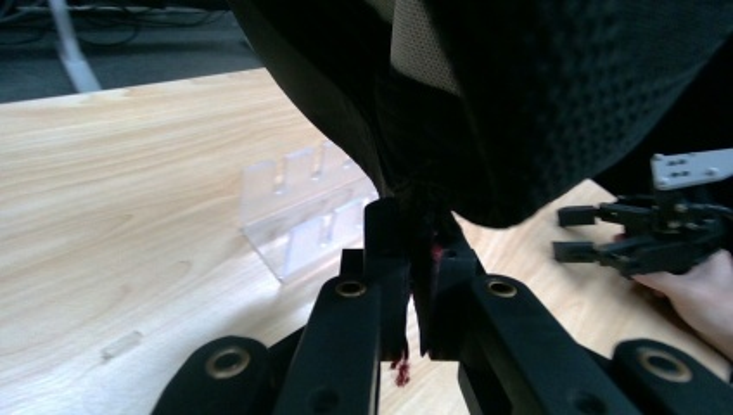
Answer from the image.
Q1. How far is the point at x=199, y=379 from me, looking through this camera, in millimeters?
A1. Roughly 55 mm.

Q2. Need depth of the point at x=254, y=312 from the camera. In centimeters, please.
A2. Roughly 37.5 cm from the viewpoint.

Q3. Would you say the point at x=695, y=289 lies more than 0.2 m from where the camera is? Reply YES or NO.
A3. YES

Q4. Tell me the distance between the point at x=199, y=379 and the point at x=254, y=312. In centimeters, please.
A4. It comes to 34.1 cm.

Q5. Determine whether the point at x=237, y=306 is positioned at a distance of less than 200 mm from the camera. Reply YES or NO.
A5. NO

